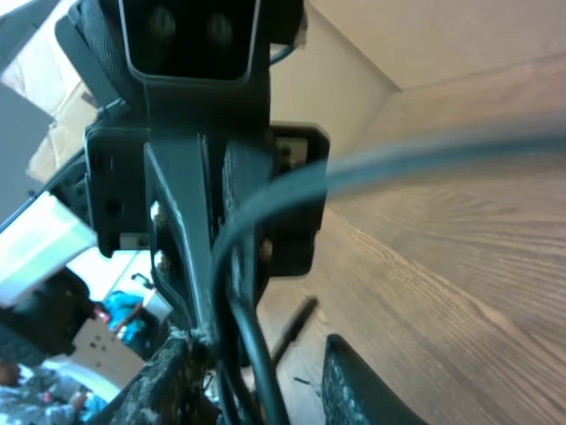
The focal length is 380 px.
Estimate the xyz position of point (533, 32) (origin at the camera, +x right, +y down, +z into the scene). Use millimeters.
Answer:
(366, -263, 567)

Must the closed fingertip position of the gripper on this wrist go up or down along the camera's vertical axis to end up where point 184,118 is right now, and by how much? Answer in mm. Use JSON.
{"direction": "up", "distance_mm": 71}

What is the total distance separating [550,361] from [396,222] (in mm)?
348

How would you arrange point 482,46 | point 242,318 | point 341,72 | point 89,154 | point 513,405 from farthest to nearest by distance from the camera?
point 341,72, point 482,46, point 513,405, point 89,154, point 242,318

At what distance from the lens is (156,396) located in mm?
62

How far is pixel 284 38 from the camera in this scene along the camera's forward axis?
0.439ft

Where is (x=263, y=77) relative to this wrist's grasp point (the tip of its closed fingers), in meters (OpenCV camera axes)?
(-0.004, -0.084, 0.045)

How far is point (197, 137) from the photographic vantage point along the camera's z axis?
13.8 centimetres

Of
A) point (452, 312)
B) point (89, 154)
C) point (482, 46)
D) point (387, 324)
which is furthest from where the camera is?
point (482, 46)

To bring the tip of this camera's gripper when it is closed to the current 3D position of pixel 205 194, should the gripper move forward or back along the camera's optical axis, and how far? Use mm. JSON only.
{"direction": "forward", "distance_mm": 25}

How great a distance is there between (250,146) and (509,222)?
1.418ft

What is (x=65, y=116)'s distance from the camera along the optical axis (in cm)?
93.5

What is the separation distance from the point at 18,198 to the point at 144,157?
393.2cm

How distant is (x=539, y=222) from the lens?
431 millimetres

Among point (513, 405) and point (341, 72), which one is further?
point (341, 72)

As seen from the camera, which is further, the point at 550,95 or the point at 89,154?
the point at 550,95

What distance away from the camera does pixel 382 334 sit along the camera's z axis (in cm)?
52.6

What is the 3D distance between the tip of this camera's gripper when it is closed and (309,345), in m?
0.591

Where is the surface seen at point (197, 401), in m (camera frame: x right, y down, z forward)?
(-0.018, 0.040, 0.080)

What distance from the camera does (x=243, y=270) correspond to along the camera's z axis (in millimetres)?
107

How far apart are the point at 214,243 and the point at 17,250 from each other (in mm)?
293

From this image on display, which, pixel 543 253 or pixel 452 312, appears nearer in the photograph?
pixel 543 253

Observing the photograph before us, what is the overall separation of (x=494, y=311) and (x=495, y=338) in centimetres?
3.1

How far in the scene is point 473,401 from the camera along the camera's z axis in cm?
36.9

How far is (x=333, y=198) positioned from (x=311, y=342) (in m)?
0.402

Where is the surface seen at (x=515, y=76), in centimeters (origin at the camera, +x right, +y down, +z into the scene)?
(37.9, -22.2, 63.2)

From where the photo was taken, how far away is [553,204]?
42.9cm
